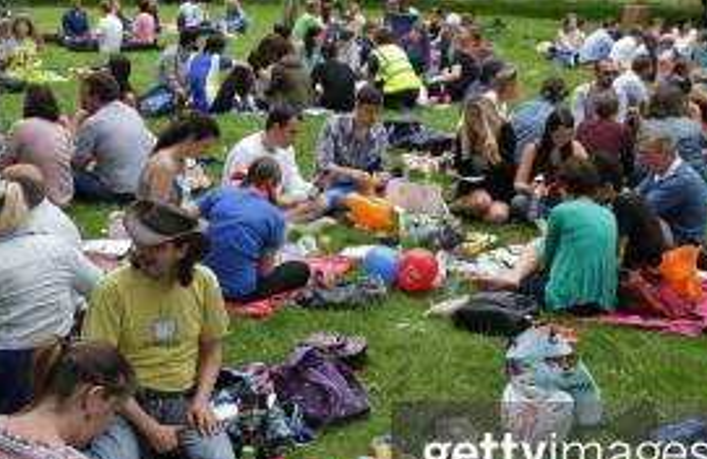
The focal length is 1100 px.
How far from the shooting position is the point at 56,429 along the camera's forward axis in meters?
3.75

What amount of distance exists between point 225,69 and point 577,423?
1115cm

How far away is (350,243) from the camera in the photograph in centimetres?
1092

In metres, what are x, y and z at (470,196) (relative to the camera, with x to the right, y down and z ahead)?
(1.22, -0.33, 11.81)

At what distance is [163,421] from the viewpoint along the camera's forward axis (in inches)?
236

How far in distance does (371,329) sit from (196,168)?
4094 mm

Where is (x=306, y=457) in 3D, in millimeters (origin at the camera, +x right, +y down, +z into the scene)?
(-285, 1386, 6606)

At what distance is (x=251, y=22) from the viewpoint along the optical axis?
3205 cm

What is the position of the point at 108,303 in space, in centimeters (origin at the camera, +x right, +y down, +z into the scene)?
(-132, 40, 581)

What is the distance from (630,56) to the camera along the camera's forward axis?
821 inches

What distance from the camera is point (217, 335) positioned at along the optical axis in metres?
6.13

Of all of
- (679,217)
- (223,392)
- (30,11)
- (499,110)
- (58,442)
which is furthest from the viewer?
(30,11)

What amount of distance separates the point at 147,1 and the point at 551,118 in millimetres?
15471

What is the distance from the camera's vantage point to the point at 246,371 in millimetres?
7330

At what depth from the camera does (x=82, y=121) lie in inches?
503

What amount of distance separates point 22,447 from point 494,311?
18.0 feet

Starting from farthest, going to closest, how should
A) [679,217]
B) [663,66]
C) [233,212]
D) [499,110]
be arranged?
[663,66] → [499,110] → [679,217] → [233,212]

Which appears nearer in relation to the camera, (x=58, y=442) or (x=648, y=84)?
(x=58, y=442)

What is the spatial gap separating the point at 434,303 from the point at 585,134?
11.7ft

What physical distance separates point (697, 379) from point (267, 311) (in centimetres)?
325

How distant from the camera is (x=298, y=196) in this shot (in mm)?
11338

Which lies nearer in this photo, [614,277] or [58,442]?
[58,442]

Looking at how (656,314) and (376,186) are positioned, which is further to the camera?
(376,186)
